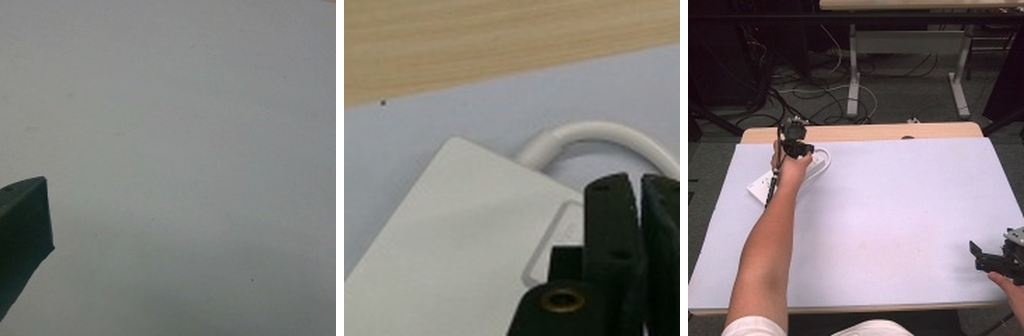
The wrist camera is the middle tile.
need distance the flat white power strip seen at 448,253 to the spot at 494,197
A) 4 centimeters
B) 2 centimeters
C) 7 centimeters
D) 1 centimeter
B)
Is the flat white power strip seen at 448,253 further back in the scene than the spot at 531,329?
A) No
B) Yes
B)
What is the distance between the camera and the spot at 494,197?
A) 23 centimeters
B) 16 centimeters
B)
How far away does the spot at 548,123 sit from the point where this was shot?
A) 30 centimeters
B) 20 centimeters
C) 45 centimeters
B)
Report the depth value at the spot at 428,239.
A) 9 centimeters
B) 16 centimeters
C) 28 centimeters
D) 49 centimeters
B)
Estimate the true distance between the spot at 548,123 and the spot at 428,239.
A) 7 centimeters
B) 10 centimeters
A)
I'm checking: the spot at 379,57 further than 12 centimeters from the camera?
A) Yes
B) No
A)
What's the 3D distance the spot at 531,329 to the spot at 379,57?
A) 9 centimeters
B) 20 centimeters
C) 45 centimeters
B)
